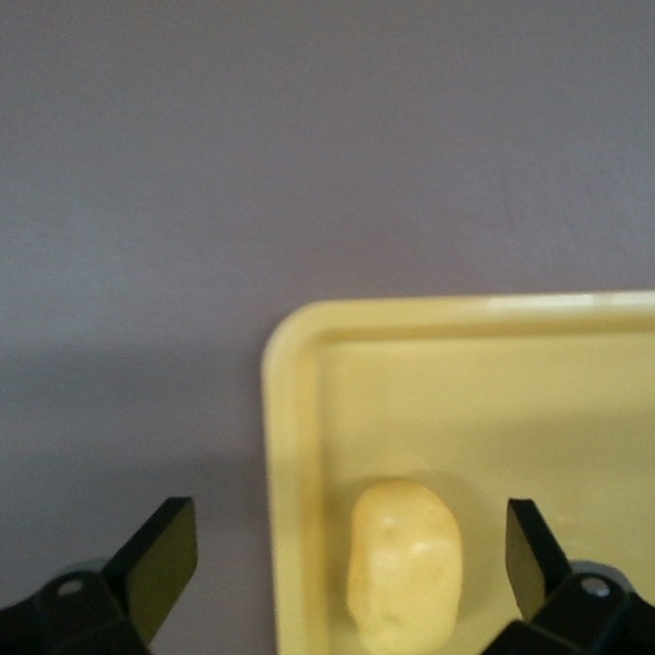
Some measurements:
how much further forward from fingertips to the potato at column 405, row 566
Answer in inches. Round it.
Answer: 4 in
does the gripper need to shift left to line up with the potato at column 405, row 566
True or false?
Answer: False
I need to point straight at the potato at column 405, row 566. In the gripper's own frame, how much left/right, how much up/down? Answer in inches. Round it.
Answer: Right: 1 in, then down: 3 in
